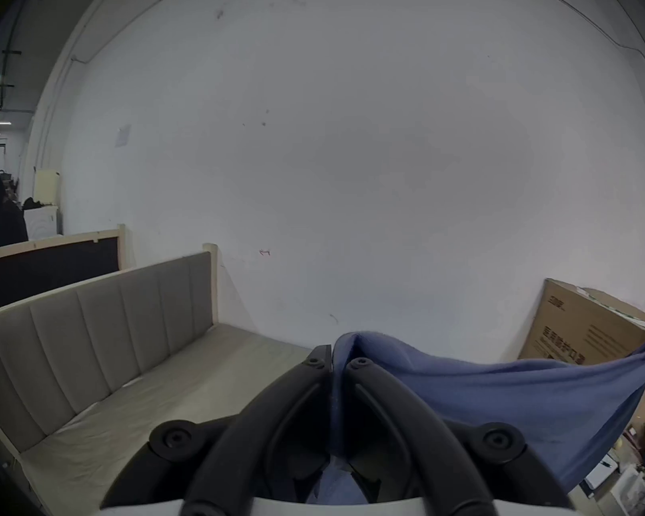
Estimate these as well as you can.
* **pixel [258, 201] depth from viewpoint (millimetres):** 918
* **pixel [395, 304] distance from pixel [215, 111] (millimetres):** 1227
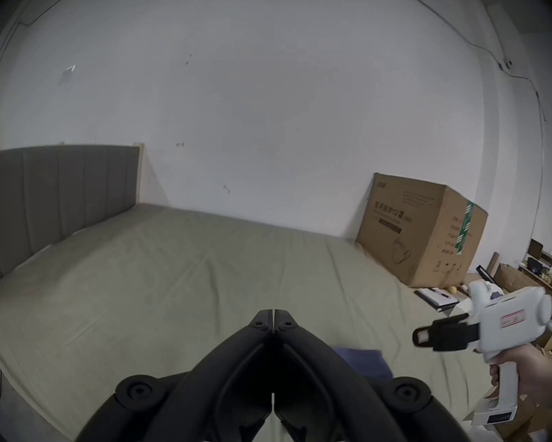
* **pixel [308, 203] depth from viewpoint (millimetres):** 1231
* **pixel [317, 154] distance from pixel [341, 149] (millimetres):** 168
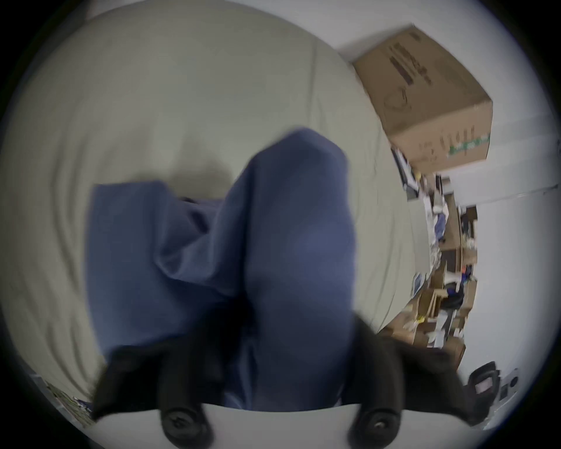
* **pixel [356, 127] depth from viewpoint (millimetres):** 363
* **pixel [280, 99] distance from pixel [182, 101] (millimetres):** 159
